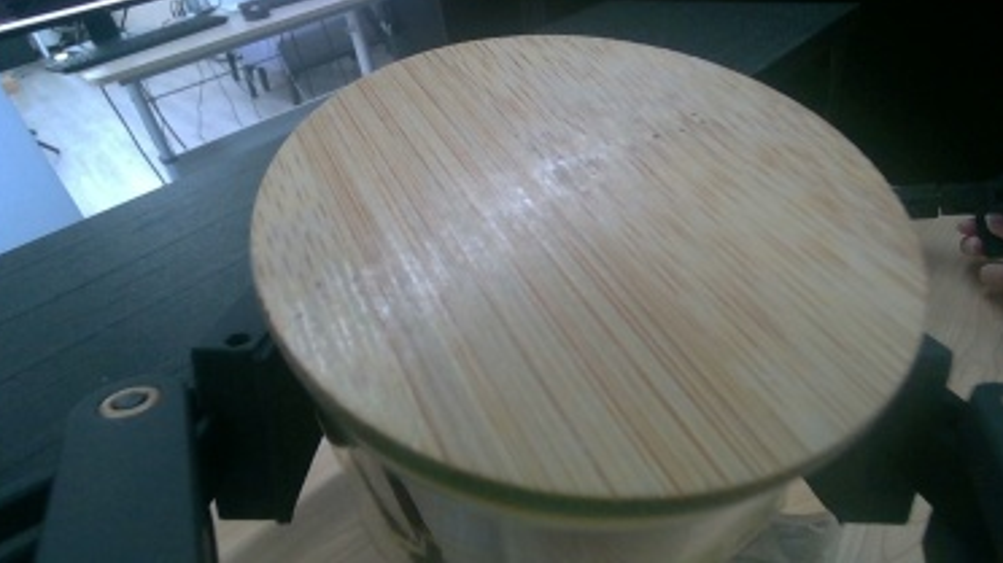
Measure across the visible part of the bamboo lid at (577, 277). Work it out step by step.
Physical size ≈ 8.2 cm
Opposite edges: (257, 277), (923, 277)
Apparent size = 923 − 257 = 666 px
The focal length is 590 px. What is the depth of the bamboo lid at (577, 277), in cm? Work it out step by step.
Distance from the camera = focal length × physical size / apparent size = 590 × 8.2 / 666 = 7.3 cm
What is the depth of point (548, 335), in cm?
6.6
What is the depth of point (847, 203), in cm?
8.0
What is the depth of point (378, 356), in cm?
6.4
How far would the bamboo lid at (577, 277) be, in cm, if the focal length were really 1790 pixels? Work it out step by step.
Distance from the camera = focal length × physical size / apparent size = 1790 × 8.2 / 666 = 22.0 cm
